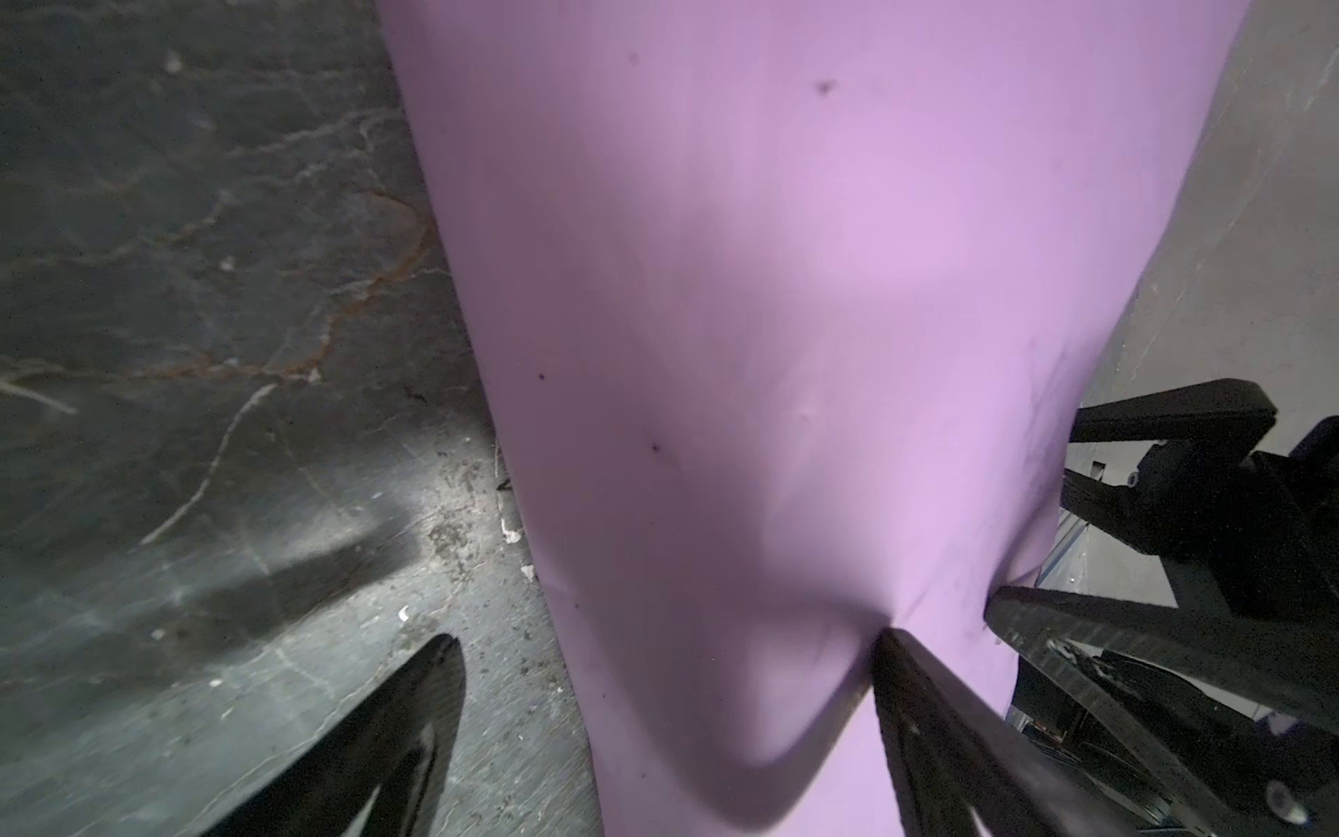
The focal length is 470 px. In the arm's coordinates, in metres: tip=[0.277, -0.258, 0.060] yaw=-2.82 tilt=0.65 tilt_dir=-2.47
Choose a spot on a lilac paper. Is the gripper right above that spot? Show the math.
Lilac paper: pixel (802, 228)
Spot straight below the gripper: (562, 549)
Error right in the picture ≈ -0.005 m, after correcting for the viewing angle (in raw pixels, the point is right of the landing spot)
Error up in the picture ≈ 0.077 m
Picture right, in the arm's axes = (cos(yaw), sin(yaw)) = (cos(-2.82), sin(-2.82)) = (-0.949, -0.316)
Picture up, in the arm's axes = (-sin(yaw), cos(yaw)) = (0.316, -0.949)
Move = error right * picture right + error up * picture up = -0.005 * (-0.949, -0.316) + 0.077 * (0.316, -0.949) = (0.029, -0.071) m
Goal = tip + move = (0.277, -0.258) + (0.029, -0.071) = (0.306, -0.329) m
Distance to move = sqrt(0.029^2 + (-0.071)^2) = 0.077 m
Lined up (within 0.02 m)? 0.077 >= 0.02, so no
